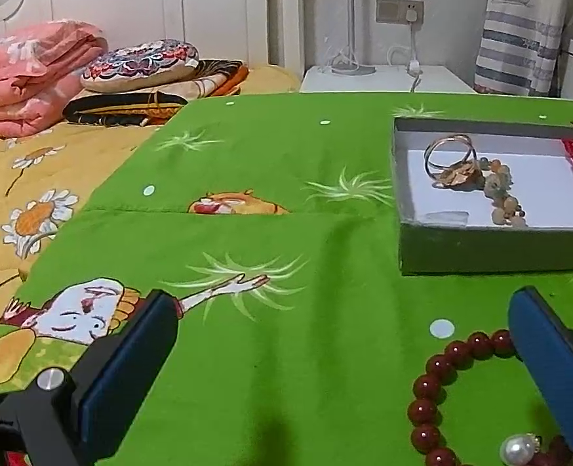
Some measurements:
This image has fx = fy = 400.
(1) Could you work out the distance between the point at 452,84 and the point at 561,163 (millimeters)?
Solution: 918 mm.
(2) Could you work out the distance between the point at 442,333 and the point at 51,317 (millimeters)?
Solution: 211 mm.
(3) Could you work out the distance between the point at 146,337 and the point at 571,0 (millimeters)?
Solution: 1098 mm.
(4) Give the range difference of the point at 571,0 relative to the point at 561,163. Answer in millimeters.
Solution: 387 mm.
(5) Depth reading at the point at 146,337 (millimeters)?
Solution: 99 mm.
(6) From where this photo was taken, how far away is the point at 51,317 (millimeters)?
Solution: 203 mm.
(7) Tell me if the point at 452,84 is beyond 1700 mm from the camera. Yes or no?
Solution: No.
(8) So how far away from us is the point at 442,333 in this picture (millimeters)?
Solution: 180 mm.
